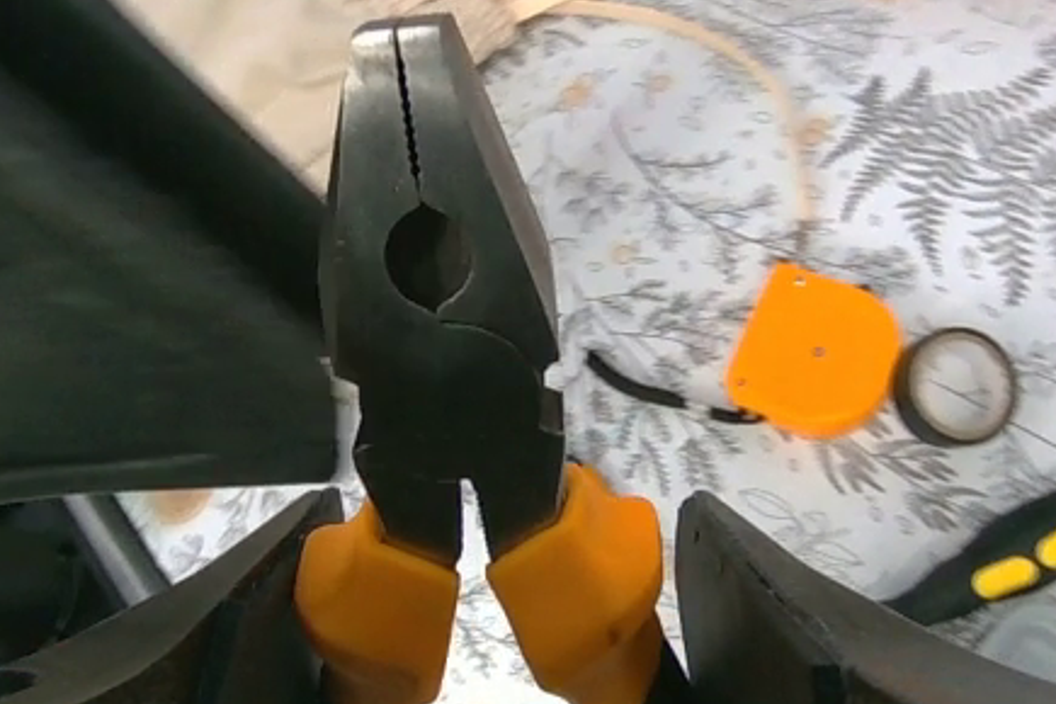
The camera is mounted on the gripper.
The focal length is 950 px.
<question>To end up at the orange-handled pliers located at (438,277), should the round orange tape measure located at (814,360) be nudged left or right?
[A] right [B] left</question>
<answer>B</answer>
<question>So the gripper opens to 3 cm. Is the round orange tape measure located at (814,360) too wide for it?
[A] No [B] Yes</question>
<answer>B</answer>
<question>The round orange tape measure located at (814,360) stays put while the orange-handled pliers located at (438,277) is moved to it. Is that move closer to the camera or farther from the camera?
[A] farther [B] closer</question>
<answer>A</answer>
